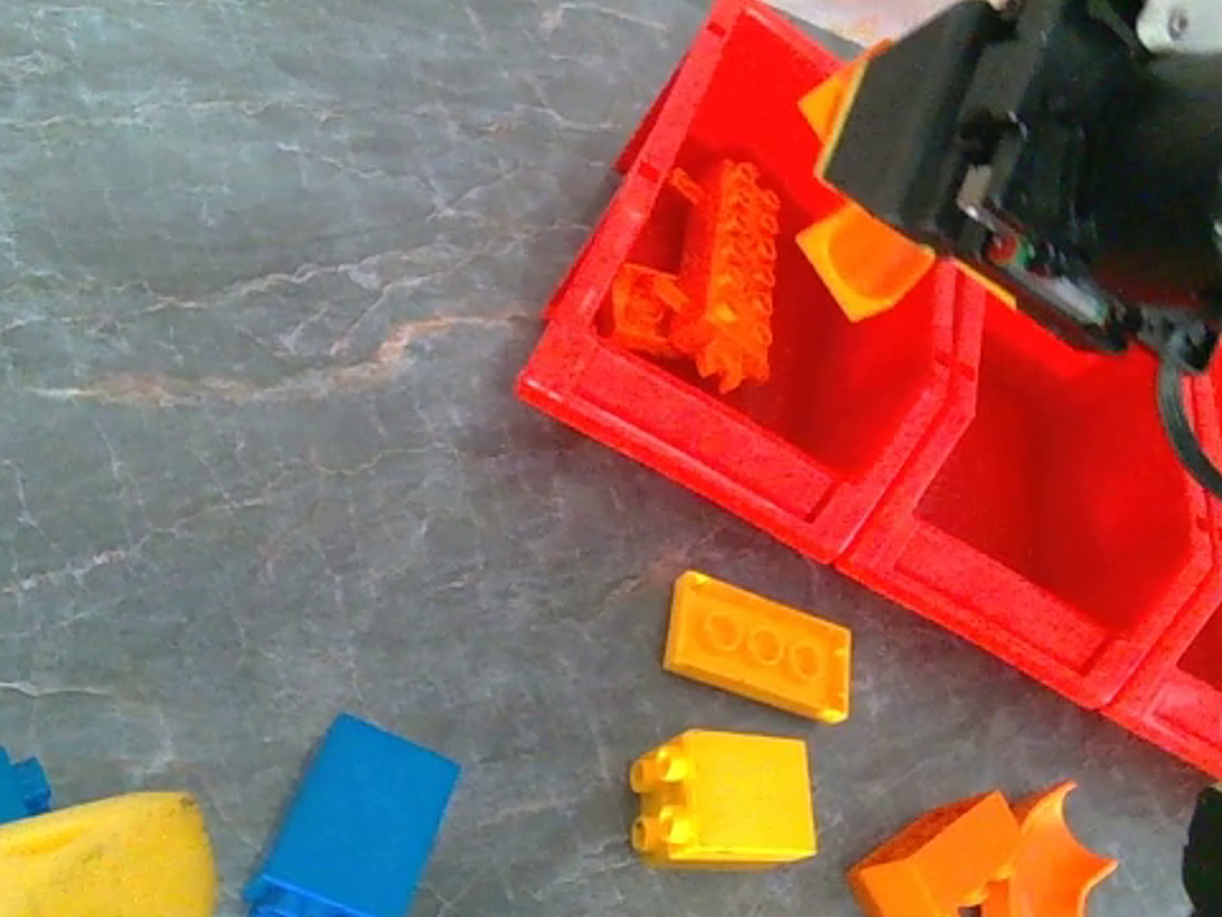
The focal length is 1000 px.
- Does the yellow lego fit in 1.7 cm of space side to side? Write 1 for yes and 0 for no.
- 0
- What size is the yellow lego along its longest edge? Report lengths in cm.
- roughly 5.0 cm
